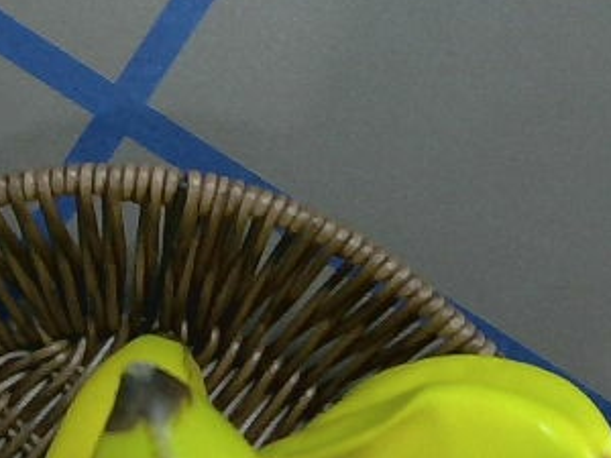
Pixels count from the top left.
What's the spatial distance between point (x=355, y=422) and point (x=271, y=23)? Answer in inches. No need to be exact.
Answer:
~4 inches
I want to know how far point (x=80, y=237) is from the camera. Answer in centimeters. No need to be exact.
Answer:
~21 centimeters
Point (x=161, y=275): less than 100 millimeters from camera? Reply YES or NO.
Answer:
NO
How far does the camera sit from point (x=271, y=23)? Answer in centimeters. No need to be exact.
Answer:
~25 centimeters
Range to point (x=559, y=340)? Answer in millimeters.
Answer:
~263 millimeters
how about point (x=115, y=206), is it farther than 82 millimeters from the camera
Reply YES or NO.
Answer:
YES
